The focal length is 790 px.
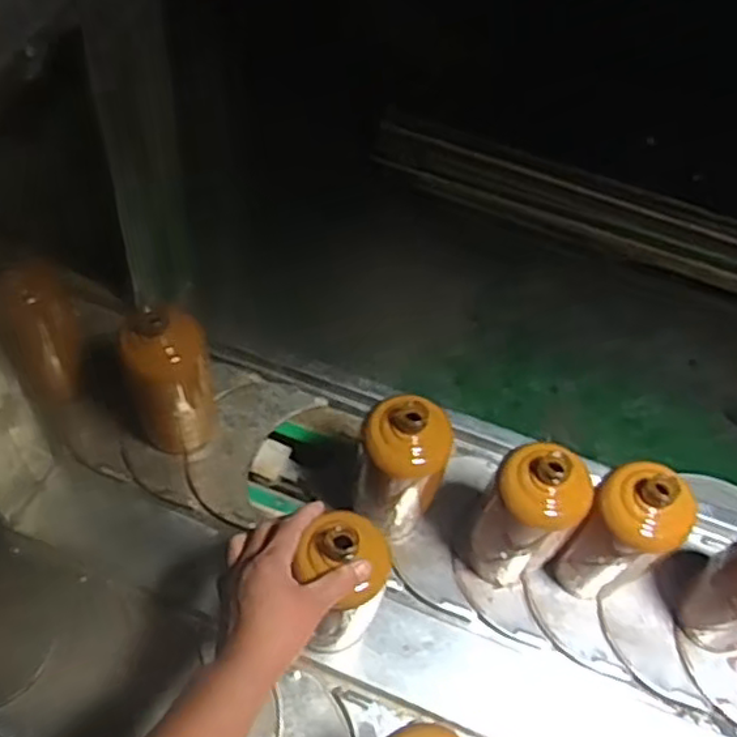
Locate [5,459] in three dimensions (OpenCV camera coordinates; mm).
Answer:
(-341, 84, 707)

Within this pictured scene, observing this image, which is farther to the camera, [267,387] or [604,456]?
[604,456]

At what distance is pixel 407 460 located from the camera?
70.8 centimetres

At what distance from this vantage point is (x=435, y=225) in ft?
6.281

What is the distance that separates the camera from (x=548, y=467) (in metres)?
0.667

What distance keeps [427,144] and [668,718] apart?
1.453 m

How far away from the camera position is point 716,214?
188.5 centimetres

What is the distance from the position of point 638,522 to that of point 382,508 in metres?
0.224

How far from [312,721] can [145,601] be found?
19.6 cm

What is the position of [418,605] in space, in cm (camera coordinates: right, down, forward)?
(4.9, 23.4, 76.3)

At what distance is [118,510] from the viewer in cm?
76.7

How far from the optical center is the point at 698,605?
79.9cm

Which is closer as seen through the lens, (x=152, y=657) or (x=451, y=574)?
(x=152, y=657)

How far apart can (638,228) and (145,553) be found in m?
1.518

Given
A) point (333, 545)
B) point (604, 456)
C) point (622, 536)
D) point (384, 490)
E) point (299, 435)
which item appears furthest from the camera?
point (604, 456)

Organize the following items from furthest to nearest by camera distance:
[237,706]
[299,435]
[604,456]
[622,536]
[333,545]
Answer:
[604,456] > [299,435] > [622,536] > [333,545] > [237,706]

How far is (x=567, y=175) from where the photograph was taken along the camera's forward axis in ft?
6.307

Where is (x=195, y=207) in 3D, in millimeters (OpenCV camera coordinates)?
(-201, -183, 923)

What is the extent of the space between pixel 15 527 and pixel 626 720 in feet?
2.049

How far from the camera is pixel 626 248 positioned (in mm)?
1946

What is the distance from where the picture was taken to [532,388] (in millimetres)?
1852

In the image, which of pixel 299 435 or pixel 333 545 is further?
pixel 299 435

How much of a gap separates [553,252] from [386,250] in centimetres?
38.0
